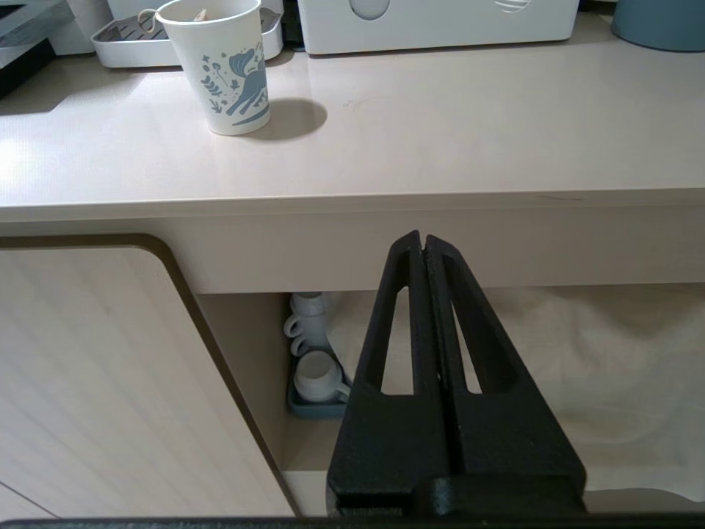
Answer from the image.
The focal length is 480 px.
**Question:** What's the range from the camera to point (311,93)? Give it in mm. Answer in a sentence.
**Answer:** In camera coordinates, point (311,93) has a depth of 448 mm.

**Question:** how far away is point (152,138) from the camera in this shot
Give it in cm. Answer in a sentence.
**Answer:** Relative to the camera, point (152,138) sits at a depth of 41.2 cm.

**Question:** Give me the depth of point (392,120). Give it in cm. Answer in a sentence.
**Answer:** The distance from the camera to point (392,120) is 40.4 cm.

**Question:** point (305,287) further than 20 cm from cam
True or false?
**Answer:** True

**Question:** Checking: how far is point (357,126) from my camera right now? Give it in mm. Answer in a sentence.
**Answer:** Point (357,126) has a depth from the camera of 399 mm.

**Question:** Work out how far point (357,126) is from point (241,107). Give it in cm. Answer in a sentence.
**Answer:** Between point (357,126) and point (241,107), the distance is 9.3 cm.

